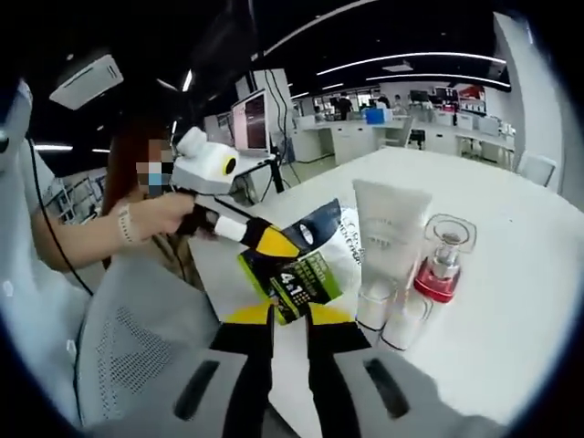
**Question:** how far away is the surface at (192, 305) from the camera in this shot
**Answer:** 0.279 meters

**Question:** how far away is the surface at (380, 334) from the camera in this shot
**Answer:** 0.124 meters

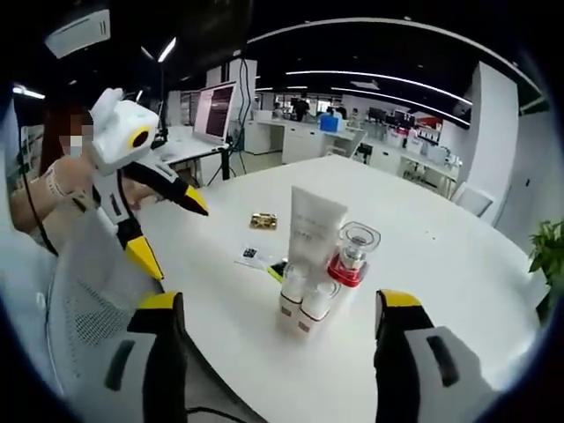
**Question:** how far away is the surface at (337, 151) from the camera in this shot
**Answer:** 2.602 meters

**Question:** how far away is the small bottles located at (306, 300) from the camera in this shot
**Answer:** 0.170 meters

